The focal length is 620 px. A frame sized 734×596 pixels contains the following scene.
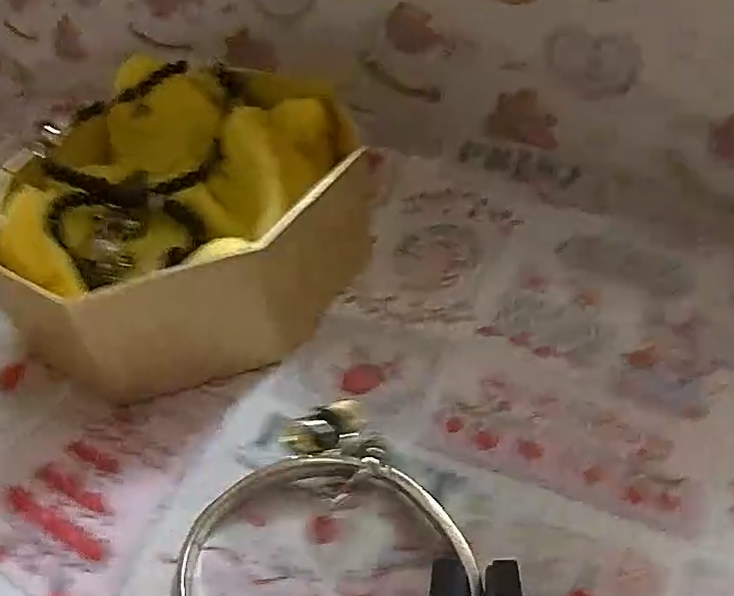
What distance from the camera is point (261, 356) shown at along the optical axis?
0.542 ft

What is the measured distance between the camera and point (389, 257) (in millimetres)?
196

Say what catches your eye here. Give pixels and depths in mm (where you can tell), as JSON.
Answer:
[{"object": "silver bangle", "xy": [314, 491]}, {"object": "box", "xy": [203, 325], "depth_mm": 152}]

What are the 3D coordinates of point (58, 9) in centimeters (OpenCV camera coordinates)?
(-18.5, -17.6, 30.0)

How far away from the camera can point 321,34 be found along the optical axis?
0.828ft

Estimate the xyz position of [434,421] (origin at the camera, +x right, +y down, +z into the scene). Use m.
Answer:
(0.017, 0.030, 0.148)

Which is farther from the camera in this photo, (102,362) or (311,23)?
(311,23)

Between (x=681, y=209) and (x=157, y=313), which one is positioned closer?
(x=157, y=313)

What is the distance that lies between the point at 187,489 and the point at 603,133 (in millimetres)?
195

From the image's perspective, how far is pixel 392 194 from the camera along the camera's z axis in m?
0.22

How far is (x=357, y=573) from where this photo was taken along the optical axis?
4.77 inches

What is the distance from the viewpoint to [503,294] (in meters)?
0.18

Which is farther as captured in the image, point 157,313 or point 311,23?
point 311,23

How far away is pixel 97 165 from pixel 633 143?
20.7cm

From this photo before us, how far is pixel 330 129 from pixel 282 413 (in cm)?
9.8

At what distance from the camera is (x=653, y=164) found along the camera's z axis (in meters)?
0.22

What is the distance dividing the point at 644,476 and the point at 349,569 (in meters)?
0.07

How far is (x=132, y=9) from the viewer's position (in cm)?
28.2
